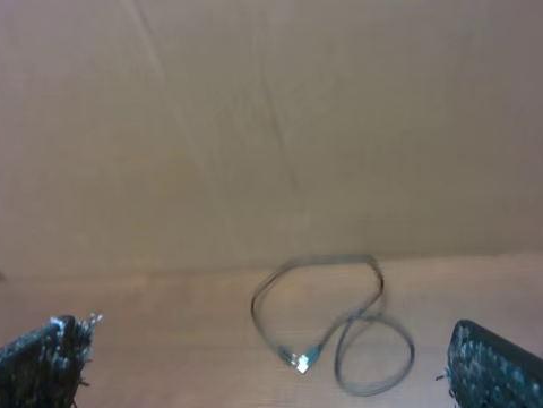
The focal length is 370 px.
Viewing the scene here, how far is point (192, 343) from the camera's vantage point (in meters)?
0.638

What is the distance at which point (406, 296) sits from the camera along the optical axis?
1.902 ft

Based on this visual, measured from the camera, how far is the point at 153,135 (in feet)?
1.872

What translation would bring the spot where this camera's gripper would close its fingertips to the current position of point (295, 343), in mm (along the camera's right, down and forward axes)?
(38, 186, 484)

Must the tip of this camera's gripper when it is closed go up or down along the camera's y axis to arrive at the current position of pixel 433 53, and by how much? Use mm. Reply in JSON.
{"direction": "up", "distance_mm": 208}

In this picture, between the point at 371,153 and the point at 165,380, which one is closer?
the point at 371,153

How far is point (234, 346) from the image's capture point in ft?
2.004

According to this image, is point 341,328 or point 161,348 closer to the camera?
point 341,328

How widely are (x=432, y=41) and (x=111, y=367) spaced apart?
0.709 metres

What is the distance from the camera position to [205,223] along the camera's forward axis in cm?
68.4

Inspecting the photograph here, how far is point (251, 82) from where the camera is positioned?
484mm

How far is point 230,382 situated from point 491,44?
1.875ft

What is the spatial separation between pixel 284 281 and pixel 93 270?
479mm

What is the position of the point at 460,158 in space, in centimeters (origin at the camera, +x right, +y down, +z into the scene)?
(26.2, -6.3, 50.3)

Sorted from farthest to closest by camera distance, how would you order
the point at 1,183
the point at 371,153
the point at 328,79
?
1. the point at 1,183
2. the point at 371,153
3. the point at 328,79

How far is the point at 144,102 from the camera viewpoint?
1.751 ft

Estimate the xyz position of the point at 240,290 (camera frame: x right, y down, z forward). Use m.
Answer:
(-0.058, 0.163, 0.694)

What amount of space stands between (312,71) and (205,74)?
0.143 metres

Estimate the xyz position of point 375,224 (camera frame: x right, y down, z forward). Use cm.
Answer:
(17.3, 3.5, 61.3)

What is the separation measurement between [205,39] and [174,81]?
0.253ft

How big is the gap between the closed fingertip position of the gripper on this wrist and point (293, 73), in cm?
42.3

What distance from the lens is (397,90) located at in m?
0.457

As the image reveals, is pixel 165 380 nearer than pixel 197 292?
Yes

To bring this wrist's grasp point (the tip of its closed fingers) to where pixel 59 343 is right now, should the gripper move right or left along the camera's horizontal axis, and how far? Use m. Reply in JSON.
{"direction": "left", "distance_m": 0.047}

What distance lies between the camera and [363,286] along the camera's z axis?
24.33 inches

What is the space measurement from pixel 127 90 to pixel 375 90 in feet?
1.128

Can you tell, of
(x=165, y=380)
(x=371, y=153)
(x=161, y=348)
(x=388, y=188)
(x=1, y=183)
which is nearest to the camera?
(x=371, y=153)
